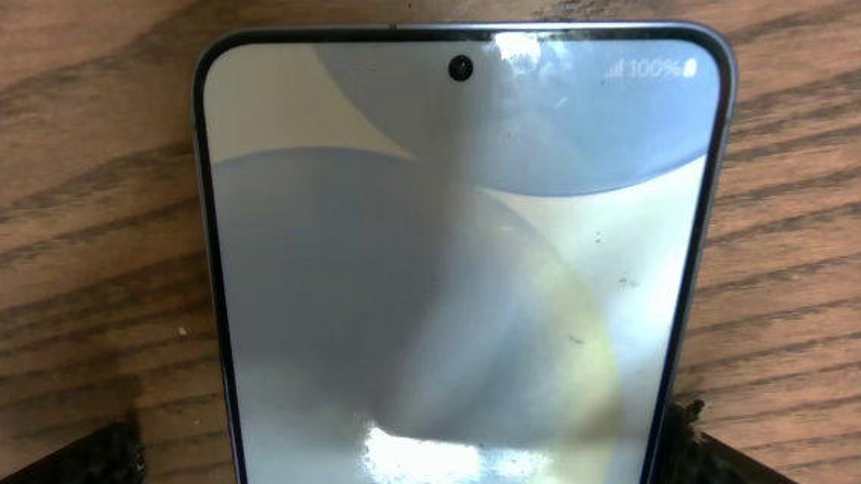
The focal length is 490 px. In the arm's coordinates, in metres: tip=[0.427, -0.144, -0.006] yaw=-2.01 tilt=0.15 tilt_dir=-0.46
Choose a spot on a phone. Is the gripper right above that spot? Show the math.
Phone: pixel (458, 169)
Going straight down, the gripper lands at: (372, 448)
Gap right in the picture ≈ 0.013 m
Gap up in the picture ≈ 0.055 m
Picture right, in the arm's axes = (cos(yaw), sin(yaw)) = (cos(-2.01), sin(-2.01)) = (-0.425, -0.905)
Picture up, in the arm's axes = (-sin(yaw), cos(yaw)) = (0.905, -0.425)
Move = gap right × picture right + gap up × picture up = 0.013 × (-0.425, -0.905) + 0.055 × (0.905, -0.425) = (0.044, -0.035) m
Goal = tip + move = (0.427, -0.144) + (0.044, -0.035) = (0.471, -0.179) m
Length of the move = √(0.044² + (-0.035)²) = 0.056 m
Lined up (within 0.02 m)? 0.056 ≥ 0.02, so no
